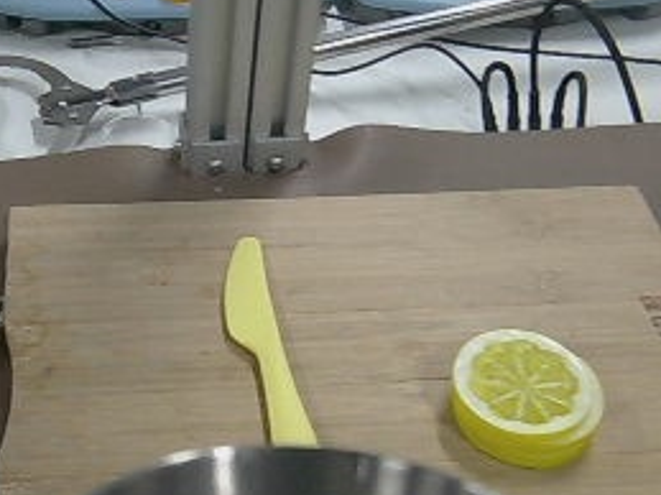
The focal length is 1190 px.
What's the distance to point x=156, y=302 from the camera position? 54.9 centimeters.
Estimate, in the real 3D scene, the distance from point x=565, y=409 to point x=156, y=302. 18.7 centimeters.
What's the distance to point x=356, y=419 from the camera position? 50.9 centimeters.
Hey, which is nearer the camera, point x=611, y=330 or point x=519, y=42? Point x=611, y=330.
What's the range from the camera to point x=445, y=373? 53.6 centimeters.
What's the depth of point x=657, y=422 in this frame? 52.8 centimeters.
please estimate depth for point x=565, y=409 50.1 centimeters.
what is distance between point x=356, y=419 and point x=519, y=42 50.9 centimeters.
